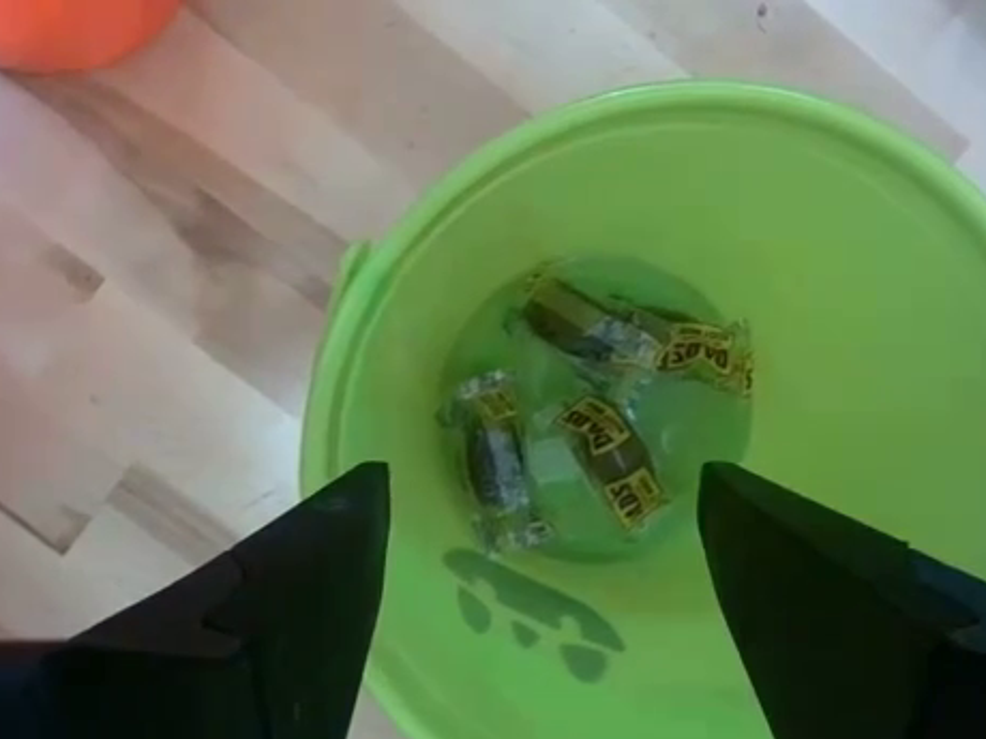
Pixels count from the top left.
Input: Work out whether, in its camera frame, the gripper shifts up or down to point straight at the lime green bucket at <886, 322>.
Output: up
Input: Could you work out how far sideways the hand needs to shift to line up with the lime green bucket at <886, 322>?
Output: right: 79 mm
